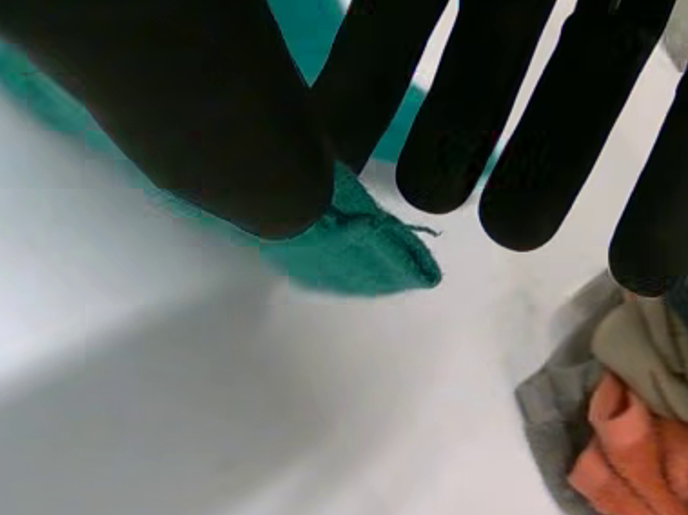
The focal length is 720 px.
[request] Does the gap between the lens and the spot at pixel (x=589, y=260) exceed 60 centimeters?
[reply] No.
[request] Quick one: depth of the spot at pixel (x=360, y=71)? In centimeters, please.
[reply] 13.3 centimeters.
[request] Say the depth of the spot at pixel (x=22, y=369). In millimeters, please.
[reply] 267 millimeters.
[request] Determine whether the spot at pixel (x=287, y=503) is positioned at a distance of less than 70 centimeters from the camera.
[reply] Yes.
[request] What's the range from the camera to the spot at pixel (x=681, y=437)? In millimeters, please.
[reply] 316 millimeters.
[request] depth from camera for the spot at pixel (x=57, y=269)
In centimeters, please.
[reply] 28.7 centimeters.
